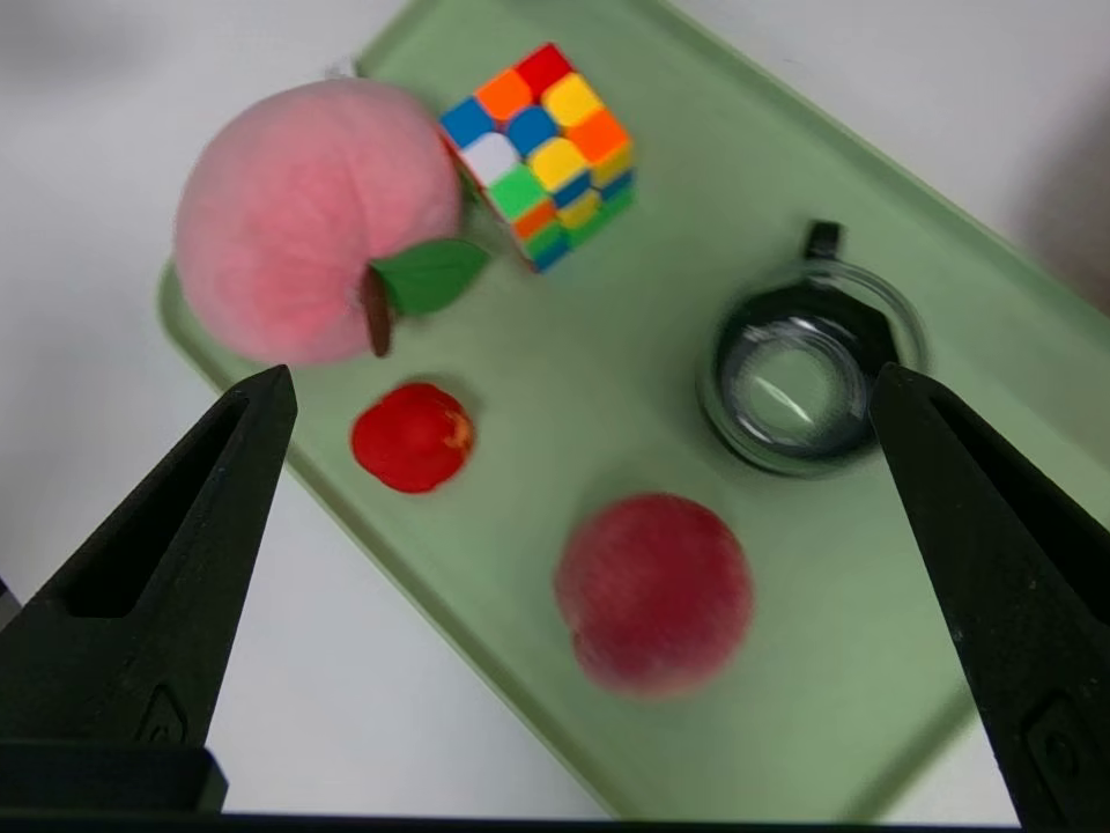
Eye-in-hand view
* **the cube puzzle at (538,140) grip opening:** 5.7 cm.
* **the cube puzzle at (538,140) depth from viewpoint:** 28.7 cm.
